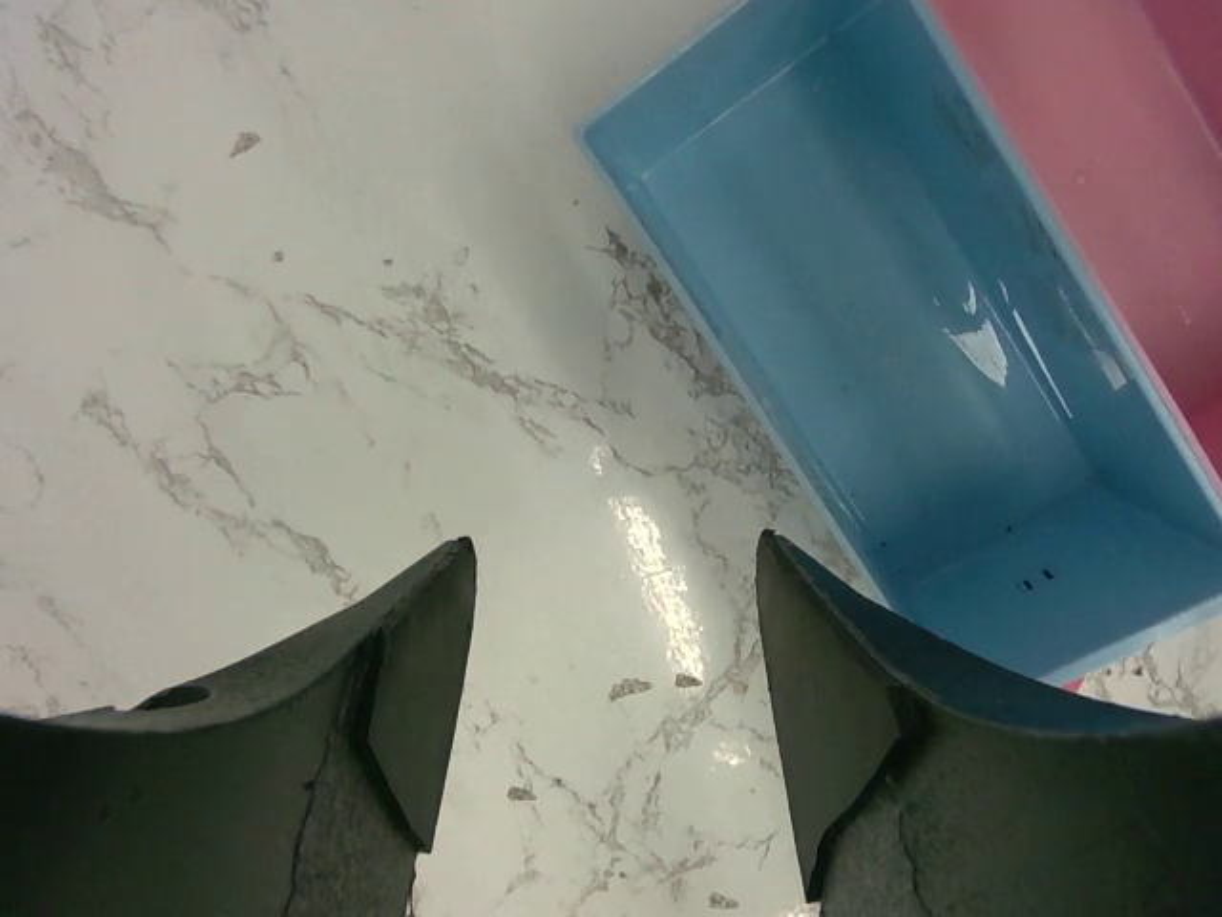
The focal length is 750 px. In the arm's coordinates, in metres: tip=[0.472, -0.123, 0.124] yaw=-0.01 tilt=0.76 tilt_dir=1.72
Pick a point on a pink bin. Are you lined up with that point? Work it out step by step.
Pink bin: pixel (1100, 86)
Spot straight below the gripper: (665, 477)
Gap right in the image ≈ 0.125 m
Gap up in the image ≈ 0.115 m
Image right, in the arm's axes = (cos(yaw), sin(yaw)) = (cos(-0.01), sin(-0.01)) = (1.000, -0.010)
Image up, in the arm's axes = (-sin(yaw), cos(yaw)) = (0.010, 1.000)
Move = gap right × image right + gap up × image up = 0.125 × (1.000, -0.010) + 0.115 × (0.010, 1.000) = (0.126, 0.114) m
New position = tip + move = (0.472, -0.123) + (0.126, 0.114) = (0.598, -0.009) m
Length of the move = √(0.126² + 0.114²) = 0.170 m
Lined up (within 0.02 m)? 0.170 ≥ 0.02, so no
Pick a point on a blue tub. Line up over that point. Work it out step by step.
Blue tub: pixel (812, 167)
Spot straight below the gripper: (665, 477)
Gap right in the image ≈ 0.046 m
Gap up in the image ≈ 0.096 m
Image right, in the arm's axes = (cos(yaw), sin(yaw)) = (cos(-0.01), sin(-0.01)) = (1.000, -0.010)
Image up, in the arm's axes = (-sin(yaw), cos(yaw)) = (0.010, 1.000)
Move = gap right × image right + gap up × image up = 0.046 × (1.000, -0.010) + 0.096 × (0.010, 1.000) = (0.047, 0.096) m
New position = tip + move = (0.472, -0.123) + (0.047, 0.096) = (0.519, -0.027) m
Length of the move = √(0.047² + 0.096²) = 0.107 m
Lined up to begin with (within 0.02 m)? 0.107 ≥ 0.02, so no
